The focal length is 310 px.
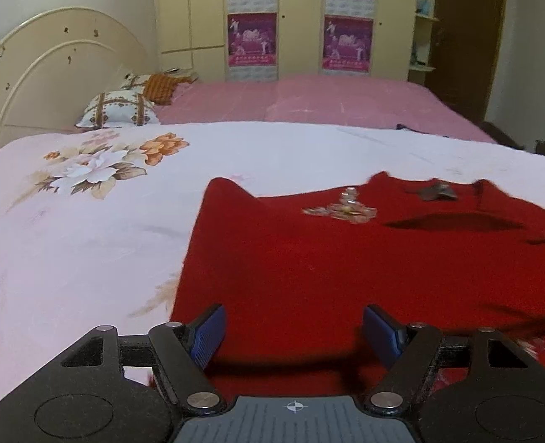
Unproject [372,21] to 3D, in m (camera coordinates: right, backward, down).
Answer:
(0.740, -1.953, -1.558)

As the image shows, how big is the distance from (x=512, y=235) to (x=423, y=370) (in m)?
0.209

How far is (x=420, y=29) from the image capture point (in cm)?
224.9

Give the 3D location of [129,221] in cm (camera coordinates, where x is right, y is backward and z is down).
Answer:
(-13.0, -26.2, -0.1)

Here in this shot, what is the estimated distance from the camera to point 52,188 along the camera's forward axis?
0.315 m

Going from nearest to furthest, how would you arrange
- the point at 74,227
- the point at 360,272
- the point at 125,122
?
the point at 360,272 < the point at 74,227 < the point at 125,122

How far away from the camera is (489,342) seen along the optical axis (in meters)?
0.074

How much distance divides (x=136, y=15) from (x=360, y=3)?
5.368ft

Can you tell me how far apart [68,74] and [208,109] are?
2.475ft

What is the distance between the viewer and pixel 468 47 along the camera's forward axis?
226.2 centimetres

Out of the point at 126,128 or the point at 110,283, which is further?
the point at 126,128

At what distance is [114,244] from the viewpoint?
0.237 meters

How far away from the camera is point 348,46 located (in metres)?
2.106

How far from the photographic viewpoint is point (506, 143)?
2.393 meters

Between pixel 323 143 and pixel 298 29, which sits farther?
pixel 298 29

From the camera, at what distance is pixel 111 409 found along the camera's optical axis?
0.051 m

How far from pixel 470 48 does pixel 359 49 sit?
132.1 centimetres

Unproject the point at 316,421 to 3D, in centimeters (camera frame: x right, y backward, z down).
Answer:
(0.8, -5.3, 4.0)

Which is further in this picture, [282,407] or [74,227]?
[74,227]

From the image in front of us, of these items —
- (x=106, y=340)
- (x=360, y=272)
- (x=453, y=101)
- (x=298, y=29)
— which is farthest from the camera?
(x=453, y=101)

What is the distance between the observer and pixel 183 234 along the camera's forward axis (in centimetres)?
24.7

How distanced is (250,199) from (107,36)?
1826mm

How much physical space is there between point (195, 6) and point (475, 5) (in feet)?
8.390
